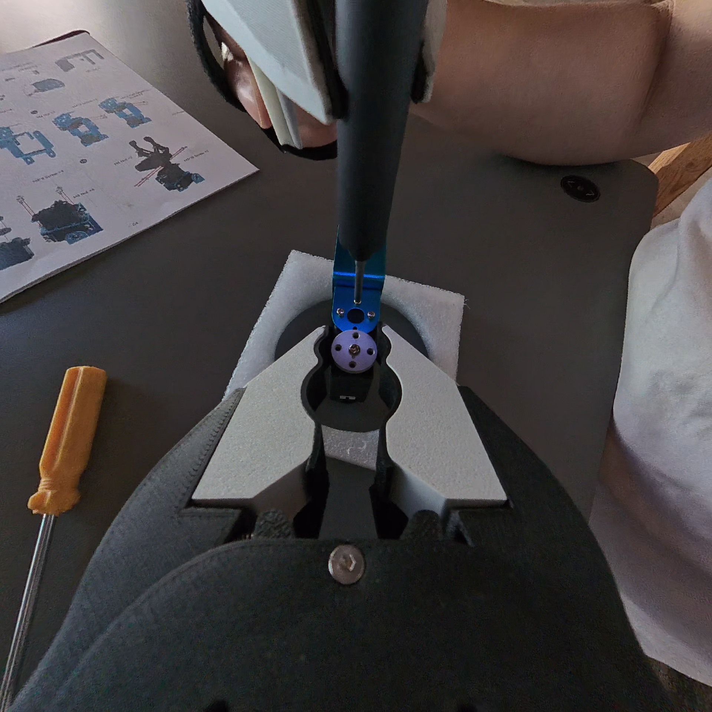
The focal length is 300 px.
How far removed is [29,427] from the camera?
155 millimetres

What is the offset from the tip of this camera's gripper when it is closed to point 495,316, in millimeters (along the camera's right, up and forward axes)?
(97, 13, 53)

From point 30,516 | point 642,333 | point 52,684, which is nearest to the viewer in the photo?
point 52,684

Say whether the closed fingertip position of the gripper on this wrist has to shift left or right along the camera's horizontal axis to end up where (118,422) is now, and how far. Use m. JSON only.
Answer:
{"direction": "left", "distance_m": 0.126}

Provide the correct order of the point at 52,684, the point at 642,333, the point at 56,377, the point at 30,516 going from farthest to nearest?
the point at 642,333, the point at 56,377, the point at 30,516, the point at 52,684

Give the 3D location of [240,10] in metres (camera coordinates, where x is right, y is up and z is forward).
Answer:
(-0.026, 0.078, 0.067)

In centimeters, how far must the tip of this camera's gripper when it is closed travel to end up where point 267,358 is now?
6.0

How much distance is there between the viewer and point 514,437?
78 mm

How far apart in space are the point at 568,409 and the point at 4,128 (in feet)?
1.560

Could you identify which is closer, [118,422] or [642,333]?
[118,422]

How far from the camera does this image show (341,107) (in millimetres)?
65

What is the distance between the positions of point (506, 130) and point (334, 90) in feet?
0.824

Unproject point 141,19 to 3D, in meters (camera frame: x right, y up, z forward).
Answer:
(-0.244, 0.384, 0.341)

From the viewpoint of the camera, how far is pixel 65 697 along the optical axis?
38mm

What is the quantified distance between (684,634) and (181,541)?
23.9cm

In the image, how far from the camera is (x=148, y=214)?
0.220 metres

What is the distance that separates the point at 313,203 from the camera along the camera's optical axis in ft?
0.784

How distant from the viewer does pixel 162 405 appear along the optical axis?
0.541 ft

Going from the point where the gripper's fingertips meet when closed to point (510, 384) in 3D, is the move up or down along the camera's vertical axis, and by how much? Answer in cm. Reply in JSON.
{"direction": "down", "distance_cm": 3.2}

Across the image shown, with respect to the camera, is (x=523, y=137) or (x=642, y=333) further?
(x=523, y=137)

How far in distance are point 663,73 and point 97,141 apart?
44.6cm

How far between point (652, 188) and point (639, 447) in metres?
0.261

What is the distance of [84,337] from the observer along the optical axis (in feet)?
0.582

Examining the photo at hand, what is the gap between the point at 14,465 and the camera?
0.483 feet

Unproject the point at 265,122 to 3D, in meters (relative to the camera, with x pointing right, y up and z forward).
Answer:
(-0.036, 0.094, 0.119)

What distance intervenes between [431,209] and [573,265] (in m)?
0.119

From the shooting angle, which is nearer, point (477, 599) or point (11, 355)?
point (477, 599)
